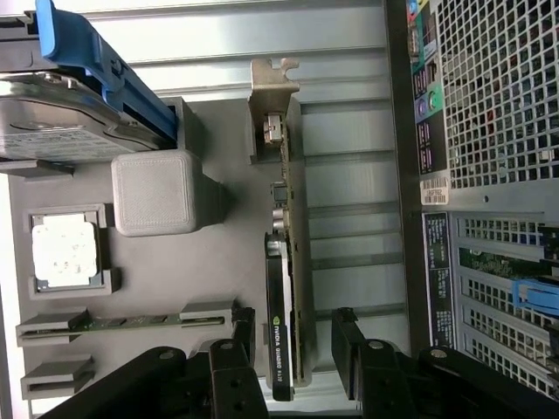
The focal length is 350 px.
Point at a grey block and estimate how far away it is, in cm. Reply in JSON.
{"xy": [163, 194], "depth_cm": 11.5}
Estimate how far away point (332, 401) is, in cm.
26.5
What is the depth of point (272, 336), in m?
0.184
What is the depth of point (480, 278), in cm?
21.7
